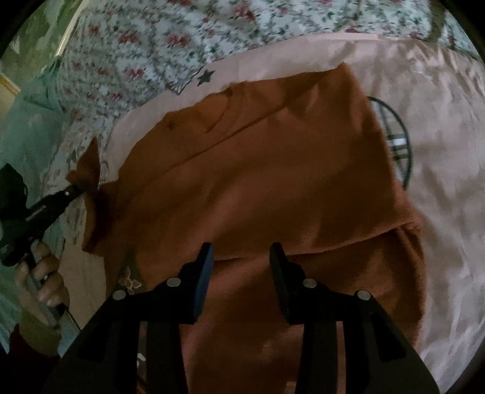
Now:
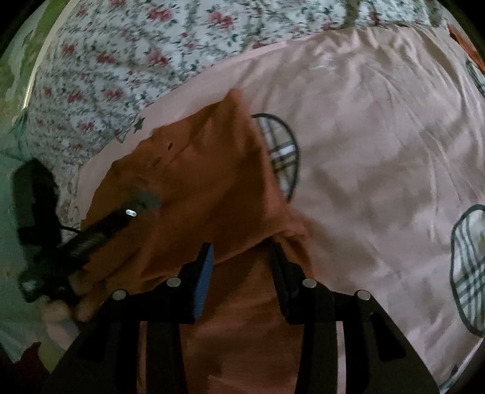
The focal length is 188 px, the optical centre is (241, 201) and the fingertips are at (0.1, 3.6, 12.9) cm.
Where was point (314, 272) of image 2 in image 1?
[425, 267]
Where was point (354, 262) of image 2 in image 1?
[450, 262]
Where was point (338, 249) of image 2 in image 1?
[440, 248]
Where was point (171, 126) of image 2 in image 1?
[256, 83]
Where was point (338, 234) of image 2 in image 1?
[442, 234]
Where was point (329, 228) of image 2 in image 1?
[435, 227]
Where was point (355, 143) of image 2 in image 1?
[453, 155]
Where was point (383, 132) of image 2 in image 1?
[469, 153]
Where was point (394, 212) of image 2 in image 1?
[476, 223]
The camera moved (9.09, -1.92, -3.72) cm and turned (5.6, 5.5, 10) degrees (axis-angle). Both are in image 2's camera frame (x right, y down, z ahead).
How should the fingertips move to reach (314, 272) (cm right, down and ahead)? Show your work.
Match in image 1: (425, 267)
Lens distortion: too large to triangulate
Estimated depth ≈ 14.0 cm
Right of the camera ≈ 6.1 cm
Down from the camera ≈ 5.9 cm
From the fingertips = (right, down, depth) - fingertips = (6.1, 5.9, 14.0) - (0.1, 3.6, 12.9) = (6.0, 2.3, 1.1) cm
Between the fingers? no
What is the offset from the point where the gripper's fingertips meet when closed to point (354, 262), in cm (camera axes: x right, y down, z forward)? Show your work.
Match in image 1: (450, 262)
Lens distortion: too large to triangulate
Estimated depth ≈ 12.6 cm
Right of the camera ≈ 9.2 cm
Down from the camera ≈ 4.9 cm
From the fingertips = (right, down, depth) - fingertips = (9.2, 4.9, 12.6) - (0.1, 3.6, 12.9) = (9.1, 1.3, -0.3) cm
Between the fingers? no
